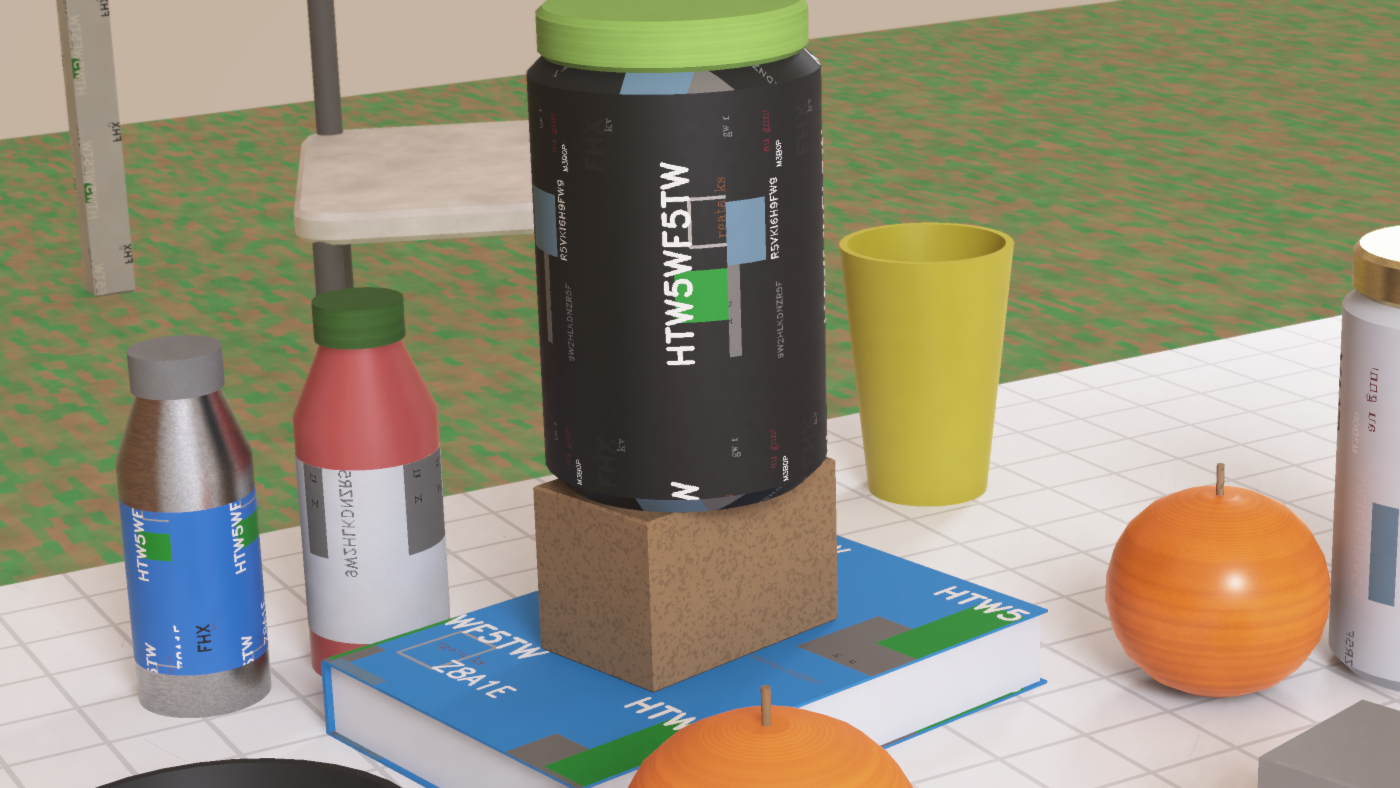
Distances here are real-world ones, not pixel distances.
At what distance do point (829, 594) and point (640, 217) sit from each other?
15.6 cm

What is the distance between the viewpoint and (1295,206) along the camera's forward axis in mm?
4395

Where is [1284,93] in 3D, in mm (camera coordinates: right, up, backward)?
(1172, 603, -5341)

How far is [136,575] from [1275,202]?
12.350 feet

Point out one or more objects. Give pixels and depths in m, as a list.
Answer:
- jar (679, 249): 0.772 m
- box (682, 579): 0.808 m

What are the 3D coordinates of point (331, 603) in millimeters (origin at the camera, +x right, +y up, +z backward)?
(-122, -70, -884)

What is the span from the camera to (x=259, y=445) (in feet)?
10.90

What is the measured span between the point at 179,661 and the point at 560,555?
0.14 metres

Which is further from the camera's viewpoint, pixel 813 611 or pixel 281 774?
pixel 813 611

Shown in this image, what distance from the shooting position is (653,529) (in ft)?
2.61

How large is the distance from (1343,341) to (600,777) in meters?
0.28

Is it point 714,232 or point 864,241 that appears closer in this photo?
point 714,232

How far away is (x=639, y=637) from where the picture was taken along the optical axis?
0.81 metres

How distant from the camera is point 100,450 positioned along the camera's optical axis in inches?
130.80

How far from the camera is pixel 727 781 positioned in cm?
64.6

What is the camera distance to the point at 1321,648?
89.5 centimetres

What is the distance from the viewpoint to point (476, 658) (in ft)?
2.76

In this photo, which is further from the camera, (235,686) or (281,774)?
(235,686)
